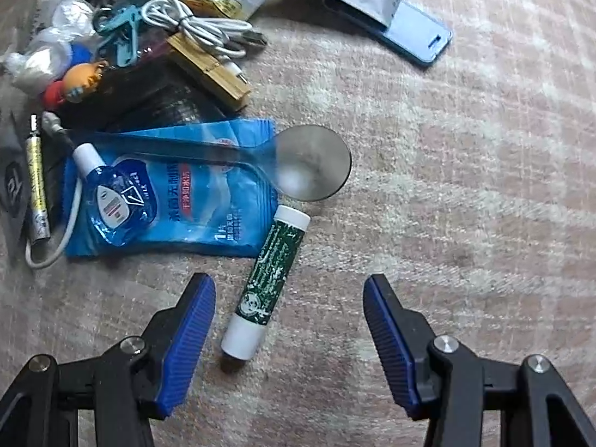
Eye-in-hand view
### To pick up the green-and-white tube seen at column 268, row 282, how wide is it across, in metres? Answer in JSON.
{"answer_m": 0.015}

### What is the depth value of the green-and-white tube seen at column 268, row 282, in metres? Answer in JSON.
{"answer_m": 0.136}

